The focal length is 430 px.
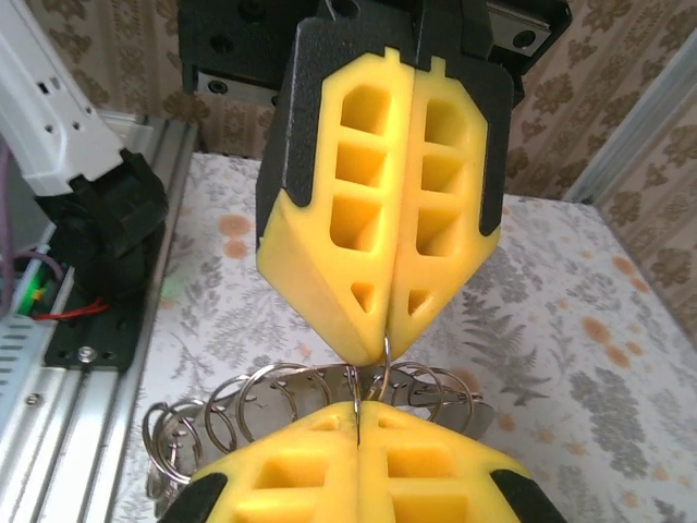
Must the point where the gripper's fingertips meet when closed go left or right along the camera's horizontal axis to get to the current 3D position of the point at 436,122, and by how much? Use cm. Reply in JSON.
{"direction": "right", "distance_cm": 1.8}

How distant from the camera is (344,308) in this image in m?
0.085

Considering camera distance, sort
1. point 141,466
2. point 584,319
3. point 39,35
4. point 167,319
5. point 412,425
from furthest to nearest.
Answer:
point 584,319 > point 167,319 > point 141,466 > point 39,35 > point 412,425

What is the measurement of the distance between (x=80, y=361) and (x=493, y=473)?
0.409 m

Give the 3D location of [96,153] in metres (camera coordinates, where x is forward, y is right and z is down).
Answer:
(0.323, -0.196, -0.083)

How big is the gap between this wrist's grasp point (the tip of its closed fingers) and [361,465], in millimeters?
28

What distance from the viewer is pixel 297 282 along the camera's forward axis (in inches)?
3.66

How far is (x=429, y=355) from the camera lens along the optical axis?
0.477 metres

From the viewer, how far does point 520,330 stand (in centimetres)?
53.6

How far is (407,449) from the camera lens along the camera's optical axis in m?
0.071

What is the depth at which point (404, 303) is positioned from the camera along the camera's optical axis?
89 mm

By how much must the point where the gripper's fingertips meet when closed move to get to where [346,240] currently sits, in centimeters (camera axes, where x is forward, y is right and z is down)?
(0.3, -0.2, -4.0)

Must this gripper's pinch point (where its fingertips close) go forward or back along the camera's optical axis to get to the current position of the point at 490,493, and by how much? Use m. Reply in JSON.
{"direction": "back", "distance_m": 0.035}

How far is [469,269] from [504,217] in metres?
0.643

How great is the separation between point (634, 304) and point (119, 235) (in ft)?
2.217

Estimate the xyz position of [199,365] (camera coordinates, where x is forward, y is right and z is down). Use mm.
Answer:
(405, -145, 100)

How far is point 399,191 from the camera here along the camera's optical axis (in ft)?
0.288

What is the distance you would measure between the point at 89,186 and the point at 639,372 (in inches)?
25.13

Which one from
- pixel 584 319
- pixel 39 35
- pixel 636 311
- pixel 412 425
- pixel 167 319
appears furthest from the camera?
pixel 636 311

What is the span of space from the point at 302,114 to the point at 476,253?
0.047 meters

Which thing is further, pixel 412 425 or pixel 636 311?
pixel 636 311

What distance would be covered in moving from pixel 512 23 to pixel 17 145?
337 millimetres

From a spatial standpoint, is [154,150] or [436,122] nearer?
[436,122]

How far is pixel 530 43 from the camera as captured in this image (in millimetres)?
122

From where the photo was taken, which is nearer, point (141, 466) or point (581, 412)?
point (141, 466)

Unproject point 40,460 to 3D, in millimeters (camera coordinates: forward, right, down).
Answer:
(325, -240, 154)

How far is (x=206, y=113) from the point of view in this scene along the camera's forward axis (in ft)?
2.132
